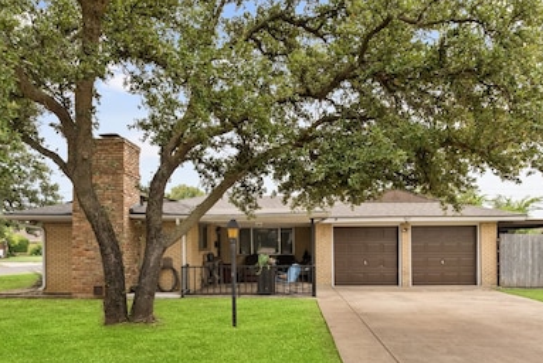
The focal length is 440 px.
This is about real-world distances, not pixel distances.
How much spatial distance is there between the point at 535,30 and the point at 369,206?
9.80m

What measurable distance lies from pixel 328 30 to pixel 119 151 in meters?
7.23

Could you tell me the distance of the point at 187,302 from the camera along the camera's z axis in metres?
10.9

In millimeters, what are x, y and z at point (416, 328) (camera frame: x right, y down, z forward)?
(2652, 2695, 7709)

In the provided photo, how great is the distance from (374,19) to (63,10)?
5.14m

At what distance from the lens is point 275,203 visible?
16802 millimetres

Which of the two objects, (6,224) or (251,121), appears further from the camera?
(6,224)

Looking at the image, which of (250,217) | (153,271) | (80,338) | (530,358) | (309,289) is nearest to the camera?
(530,358)

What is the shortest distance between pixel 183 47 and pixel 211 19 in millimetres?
1773

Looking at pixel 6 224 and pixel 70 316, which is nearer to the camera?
pixel 70 316

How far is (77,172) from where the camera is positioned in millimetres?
8084

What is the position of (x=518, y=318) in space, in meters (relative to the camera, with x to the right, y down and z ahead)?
(5.09, 2.83, 8.65)

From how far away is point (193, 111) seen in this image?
706 cm

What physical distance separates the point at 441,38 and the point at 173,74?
4.29 m

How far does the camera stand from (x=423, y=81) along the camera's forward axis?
25.6 ft

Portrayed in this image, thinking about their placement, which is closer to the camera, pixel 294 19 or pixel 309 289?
pixel 294 19

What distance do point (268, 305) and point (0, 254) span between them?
42.0m

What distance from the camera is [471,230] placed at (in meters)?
15.2

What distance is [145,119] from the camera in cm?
887

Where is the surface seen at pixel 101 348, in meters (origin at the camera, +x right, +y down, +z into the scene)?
(-2.50, 2.46, 6.25)

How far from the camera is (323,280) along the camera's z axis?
15137 mm

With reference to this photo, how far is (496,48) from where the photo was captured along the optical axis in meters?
6.77

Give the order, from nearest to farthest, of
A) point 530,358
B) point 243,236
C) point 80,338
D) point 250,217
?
1. point 530,358
2. point 80,338
3. point 250,217
4. point 243,236
